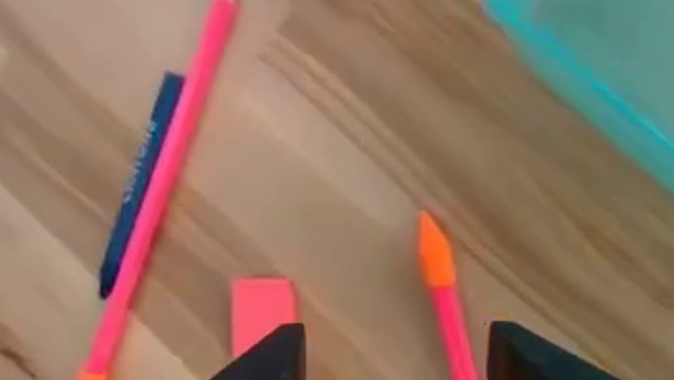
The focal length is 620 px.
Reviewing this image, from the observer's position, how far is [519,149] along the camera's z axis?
0.659 feet

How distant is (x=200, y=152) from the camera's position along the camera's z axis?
0.758ft

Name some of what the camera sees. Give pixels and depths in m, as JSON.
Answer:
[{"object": "pink eraser", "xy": [264, 312], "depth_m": 0.220}]

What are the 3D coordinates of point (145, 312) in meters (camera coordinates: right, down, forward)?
(-0.073, 0.047, 0.235)

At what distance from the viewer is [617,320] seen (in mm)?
190

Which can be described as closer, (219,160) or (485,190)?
(485,190)

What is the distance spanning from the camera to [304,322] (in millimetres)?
218

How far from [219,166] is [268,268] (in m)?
0.042

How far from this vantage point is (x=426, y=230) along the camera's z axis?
0.206 meters

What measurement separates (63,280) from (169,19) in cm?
11.0

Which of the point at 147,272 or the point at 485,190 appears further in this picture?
the point at 147,272

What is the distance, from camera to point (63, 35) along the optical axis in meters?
0.249

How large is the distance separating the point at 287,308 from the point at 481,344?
0.068 meters

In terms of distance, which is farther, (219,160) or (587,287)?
(219,160)

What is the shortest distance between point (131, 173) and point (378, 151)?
0.095 meters

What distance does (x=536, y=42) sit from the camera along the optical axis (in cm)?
20.1

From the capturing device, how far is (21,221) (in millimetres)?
251

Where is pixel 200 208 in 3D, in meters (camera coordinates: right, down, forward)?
(-0.050, 0.007, 0.230)
